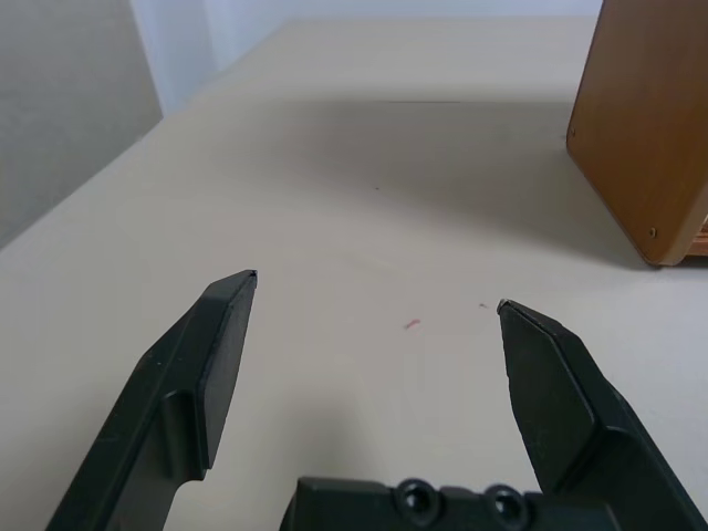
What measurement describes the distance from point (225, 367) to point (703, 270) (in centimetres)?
24.1

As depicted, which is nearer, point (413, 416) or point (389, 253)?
point (413, 416)

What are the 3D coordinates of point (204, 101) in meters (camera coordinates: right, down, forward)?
(-0.164, -0.181, 0.475)

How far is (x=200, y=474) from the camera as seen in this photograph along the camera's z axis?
0.075 metres

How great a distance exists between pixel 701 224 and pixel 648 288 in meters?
0.037

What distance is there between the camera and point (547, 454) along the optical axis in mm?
80

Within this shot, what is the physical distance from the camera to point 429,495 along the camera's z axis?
6.2 cm

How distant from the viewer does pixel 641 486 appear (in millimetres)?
64

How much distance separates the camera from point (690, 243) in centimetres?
20.7

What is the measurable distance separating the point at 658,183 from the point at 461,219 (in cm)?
10.0

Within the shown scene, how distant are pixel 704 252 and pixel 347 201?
0.638 ft

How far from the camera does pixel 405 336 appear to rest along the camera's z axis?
0.632 feet

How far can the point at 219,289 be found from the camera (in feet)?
0.289

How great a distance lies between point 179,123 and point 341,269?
0.941ft

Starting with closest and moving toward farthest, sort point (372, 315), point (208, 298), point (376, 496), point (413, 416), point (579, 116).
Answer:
point (376, 496) → point (208, 298) → point (413, 416) → point (372, 315) → point (579, 116)

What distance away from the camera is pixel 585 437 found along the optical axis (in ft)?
0.228

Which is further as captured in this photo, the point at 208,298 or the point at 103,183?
the point at 103,183

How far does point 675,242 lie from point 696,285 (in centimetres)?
2.4

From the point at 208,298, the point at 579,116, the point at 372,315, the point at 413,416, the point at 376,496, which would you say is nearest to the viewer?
the point at 376,496

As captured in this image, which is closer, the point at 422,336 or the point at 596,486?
the point at 596,486

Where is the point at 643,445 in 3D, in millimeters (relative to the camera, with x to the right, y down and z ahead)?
(43, 27, 64)

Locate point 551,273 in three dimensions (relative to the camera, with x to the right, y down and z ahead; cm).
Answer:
(10.2, 0.4, 22.3)

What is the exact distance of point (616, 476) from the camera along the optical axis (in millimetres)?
68
